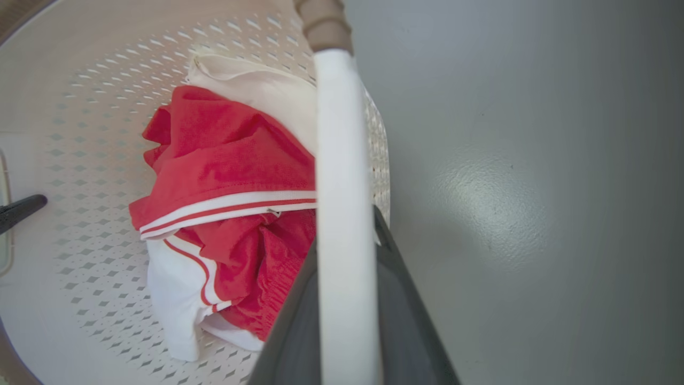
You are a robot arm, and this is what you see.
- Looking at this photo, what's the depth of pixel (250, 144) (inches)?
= 7.2
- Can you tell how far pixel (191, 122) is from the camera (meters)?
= 0.185
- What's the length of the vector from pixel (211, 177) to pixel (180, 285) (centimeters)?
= 8.8
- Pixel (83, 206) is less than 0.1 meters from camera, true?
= No.
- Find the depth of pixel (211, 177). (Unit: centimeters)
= 16.8
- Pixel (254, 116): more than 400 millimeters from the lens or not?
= No.
